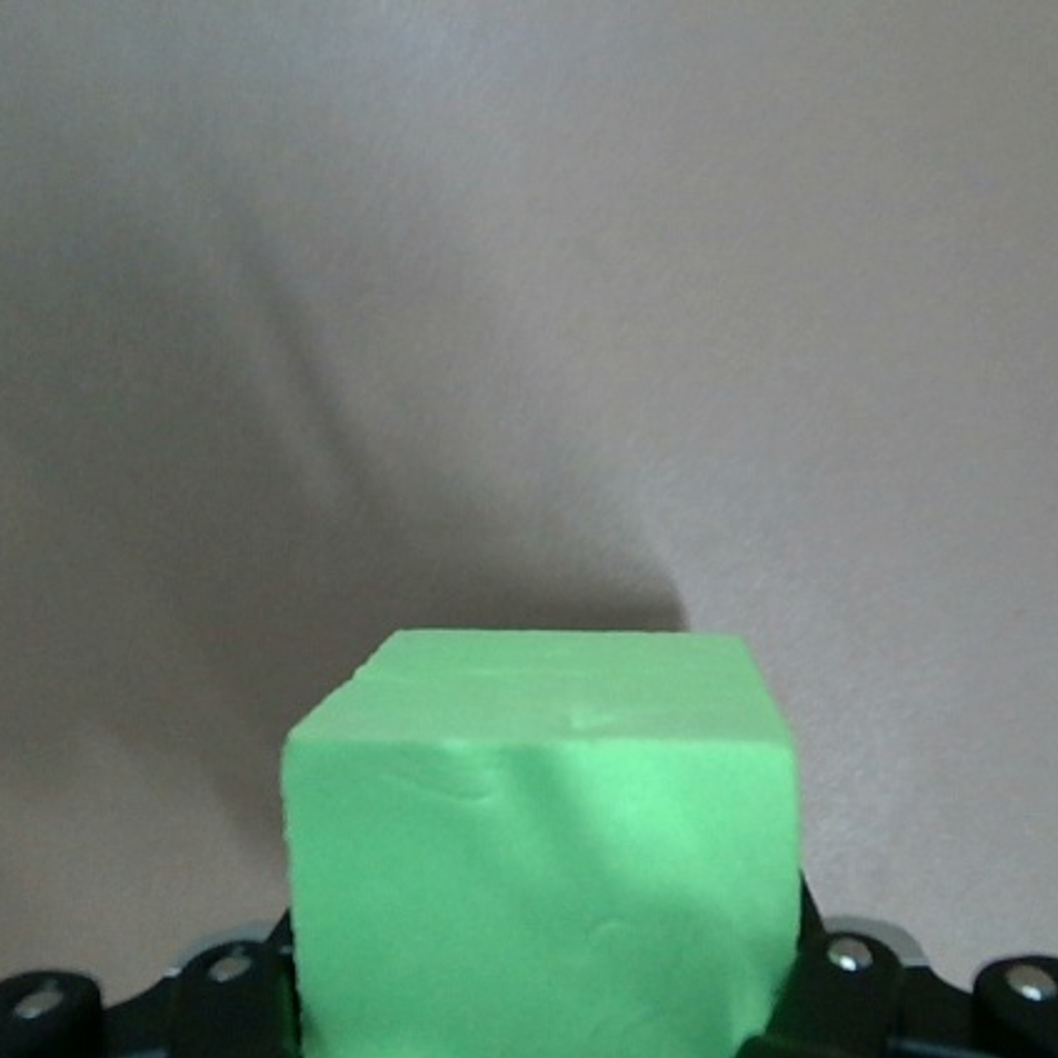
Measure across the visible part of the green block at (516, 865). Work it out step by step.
Physical size ≈ 5.6 cm
Endpoints: (291, 865), (799, 865)
Size in the image = 799 - 291 = 508 px
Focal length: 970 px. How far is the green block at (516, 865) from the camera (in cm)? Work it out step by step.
Distance = focal length · physical size / size in the image = 970 · 5.6 / 508 = 10.7 cm
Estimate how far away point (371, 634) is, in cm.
17.6
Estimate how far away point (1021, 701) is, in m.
0.199
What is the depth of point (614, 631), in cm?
18.4
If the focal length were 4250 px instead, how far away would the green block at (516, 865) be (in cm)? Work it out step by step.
Distance = focal length · physical size / size in the image = 4250 · 5.6 / 508 = 46.9 cm
